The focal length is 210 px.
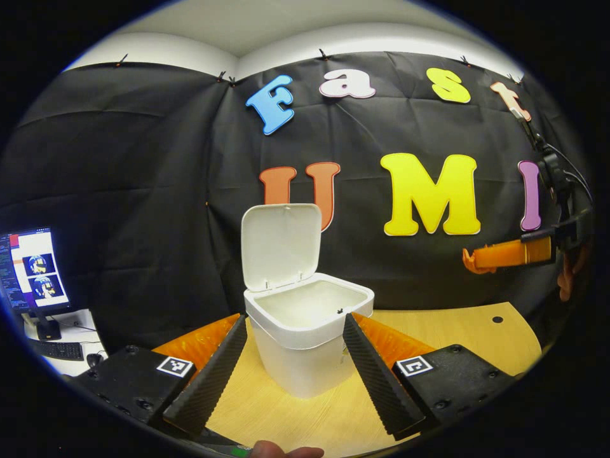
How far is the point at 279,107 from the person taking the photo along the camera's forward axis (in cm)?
71.7

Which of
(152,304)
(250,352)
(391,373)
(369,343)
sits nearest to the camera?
(391,373)

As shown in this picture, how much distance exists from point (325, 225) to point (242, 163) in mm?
463

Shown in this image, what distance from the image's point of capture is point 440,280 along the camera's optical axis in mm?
572

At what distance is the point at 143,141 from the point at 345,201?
82.1 centimetres

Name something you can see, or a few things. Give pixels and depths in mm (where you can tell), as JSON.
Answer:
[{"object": "garbage bin", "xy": [307, 331]}, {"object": "paper", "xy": [471, 261], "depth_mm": 509}, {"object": "tabletop", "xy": [466, 327]}]

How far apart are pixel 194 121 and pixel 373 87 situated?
77.6 cm

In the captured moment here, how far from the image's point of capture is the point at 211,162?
813 mm

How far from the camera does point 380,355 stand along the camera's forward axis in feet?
0.276

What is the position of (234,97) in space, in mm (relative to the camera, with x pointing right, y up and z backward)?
(-362, 786, -803)

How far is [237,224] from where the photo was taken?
0.817m

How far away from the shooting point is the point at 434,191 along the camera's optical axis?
0.544 meters

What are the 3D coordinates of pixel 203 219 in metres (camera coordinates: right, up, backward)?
(-0.439, 0.047, -0.803)

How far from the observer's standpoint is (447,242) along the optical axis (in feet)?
1.812

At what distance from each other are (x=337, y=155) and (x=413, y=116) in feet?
1.114

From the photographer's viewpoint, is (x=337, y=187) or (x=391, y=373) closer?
(x=391, y=373)

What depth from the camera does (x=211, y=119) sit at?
770mm

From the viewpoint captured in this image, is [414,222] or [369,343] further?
[414,222]
